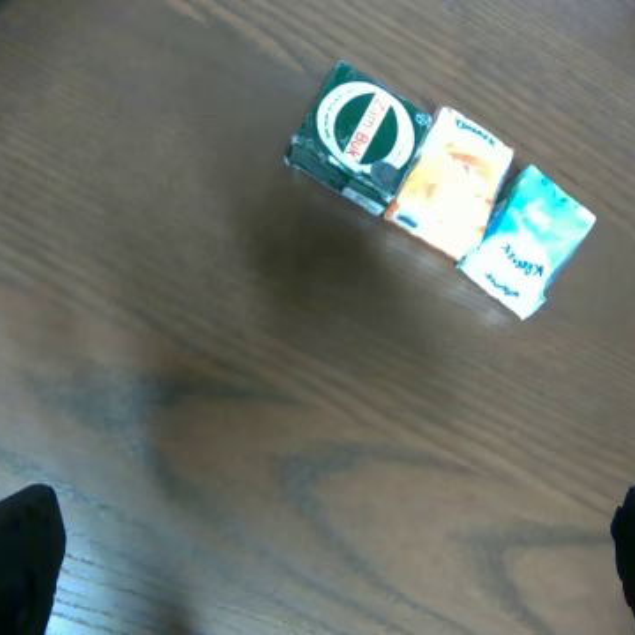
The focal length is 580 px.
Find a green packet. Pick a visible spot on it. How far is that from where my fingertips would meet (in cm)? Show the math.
Where the fingertips would meet: at (327, 521), depth ≈ 9.5 cm
Green packet: at (358, 138), depth ≈ 30.6 cm
Forward = object depth − fingertip depth = 30.6 − 9.5 = 21.1 cm
Right of the fingertips ≈ 1.4 cm
Down from the fingertips ≈ -13.0 cm
Straight-line distance = √(forward² + right² + down²) = √(21.1² + 1.4² + (-13.0)²) = 24.8 cm
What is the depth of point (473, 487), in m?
0.305
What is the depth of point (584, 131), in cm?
39.1
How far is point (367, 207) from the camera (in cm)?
31.9
